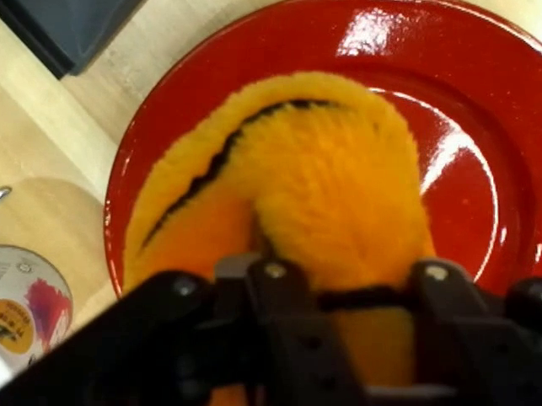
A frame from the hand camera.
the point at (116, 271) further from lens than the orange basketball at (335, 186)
Yes
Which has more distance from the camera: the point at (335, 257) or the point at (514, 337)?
point at (335, 257)
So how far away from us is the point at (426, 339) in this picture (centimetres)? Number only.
11.9
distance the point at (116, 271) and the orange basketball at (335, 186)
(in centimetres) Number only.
20.1
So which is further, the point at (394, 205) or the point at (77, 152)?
point at (77, 152)
